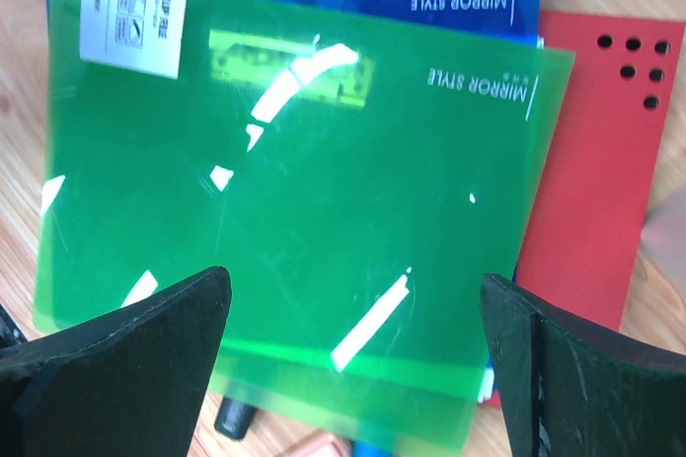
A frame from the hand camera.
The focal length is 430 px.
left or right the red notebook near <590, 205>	right
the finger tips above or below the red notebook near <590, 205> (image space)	below
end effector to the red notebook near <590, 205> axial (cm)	8.2
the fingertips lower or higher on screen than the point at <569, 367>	higher
